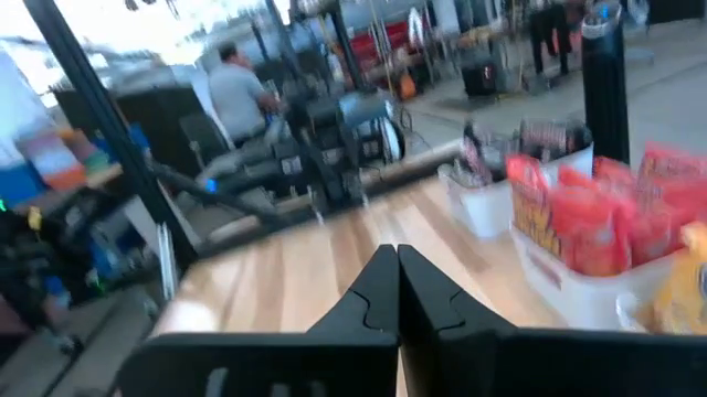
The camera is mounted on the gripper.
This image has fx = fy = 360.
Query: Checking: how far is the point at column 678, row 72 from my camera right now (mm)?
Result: The depth is 3348 mm.
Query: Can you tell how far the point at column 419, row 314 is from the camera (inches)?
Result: Looks like 2.8 in.
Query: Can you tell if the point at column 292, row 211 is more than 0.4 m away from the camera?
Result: yes
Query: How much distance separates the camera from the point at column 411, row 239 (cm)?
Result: Maybe 60.2 cm.
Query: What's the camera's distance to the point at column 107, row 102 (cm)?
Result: 66.8 cm or so.
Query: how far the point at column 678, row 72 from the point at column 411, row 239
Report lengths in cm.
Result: Somewhere around 422.8 cm.
